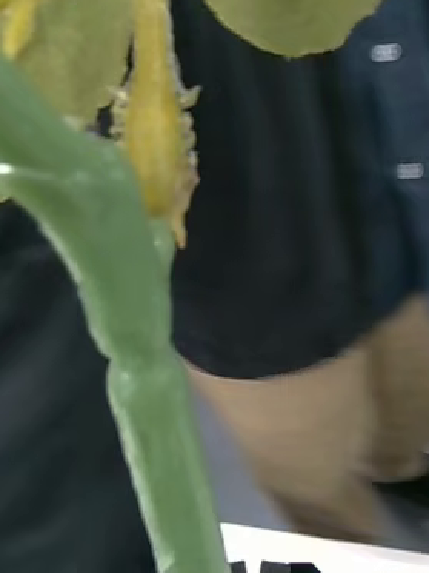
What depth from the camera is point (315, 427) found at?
0.64m

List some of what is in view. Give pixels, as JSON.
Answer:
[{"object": "green leafy stem", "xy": [159, 433]}]

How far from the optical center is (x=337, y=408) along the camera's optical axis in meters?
0.64

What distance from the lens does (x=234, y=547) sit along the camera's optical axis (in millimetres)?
522

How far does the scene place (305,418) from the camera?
2.051 feet

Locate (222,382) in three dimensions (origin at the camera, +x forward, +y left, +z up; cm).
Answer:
(57.5, -0.8, -9.1)

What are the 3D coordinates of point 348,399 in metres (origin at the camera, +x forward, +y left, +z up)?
(0.648, -0.145, -0.122)

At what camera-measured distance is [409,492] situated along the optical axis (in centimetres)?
120.9

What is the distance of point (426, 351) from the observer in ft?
2.29

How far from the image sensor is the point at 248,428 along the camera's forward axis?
0.63 metres

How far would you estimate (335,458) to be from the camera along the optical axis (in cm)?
70.7

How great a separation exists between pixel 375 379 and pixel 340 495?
0.511ft

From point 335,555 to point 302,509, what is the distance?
277 mm
